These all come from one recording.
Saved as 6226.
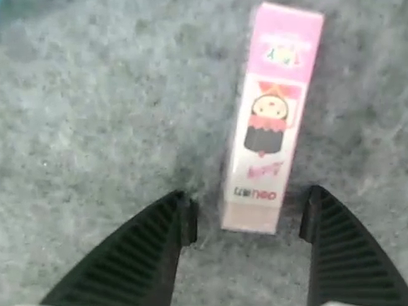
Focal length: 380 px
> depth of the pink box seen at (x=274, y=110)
4.2 in
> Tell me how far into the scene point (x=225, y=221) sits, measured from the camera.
4.6 in
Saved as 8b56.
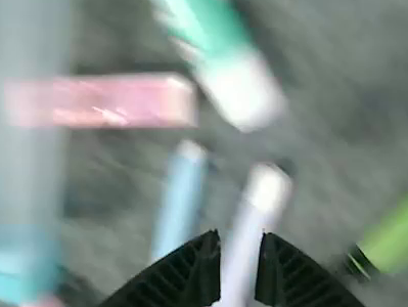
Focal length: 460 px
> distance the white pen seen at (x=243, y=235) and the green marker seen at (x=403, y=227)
2.5 in
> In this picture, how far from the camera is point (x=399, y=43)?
6.1 in
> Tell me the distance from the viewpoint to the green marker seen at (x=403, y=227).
6.7 in
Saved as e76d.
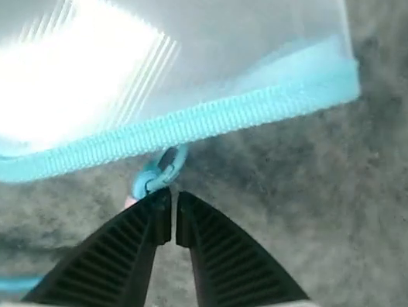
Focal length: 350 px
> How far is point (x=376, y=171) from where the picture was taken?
5.4 in
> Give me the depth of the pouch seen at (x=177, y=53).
4.8 in
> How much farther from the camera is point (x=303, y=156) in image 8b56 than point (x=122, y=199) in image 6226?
2.0 in
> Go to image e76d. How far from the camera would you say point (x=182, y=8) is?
4.6 in
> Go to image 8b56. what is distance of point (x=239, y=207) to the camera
7.2 in
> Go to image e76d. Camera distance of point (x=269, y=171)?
5.3 in
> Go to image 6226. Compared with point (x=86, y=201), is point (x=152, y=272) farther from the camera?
nope
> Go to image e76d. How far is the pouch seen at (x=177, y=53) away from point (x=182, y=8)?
0.6 in
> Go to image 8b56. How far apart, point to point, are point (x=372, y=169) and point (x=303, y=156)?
1.1 in
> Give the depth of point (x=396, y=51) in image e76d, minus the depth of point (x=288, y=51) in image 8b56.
-1.5 in
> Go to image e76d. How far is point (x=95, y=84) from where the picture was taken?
5.0 in
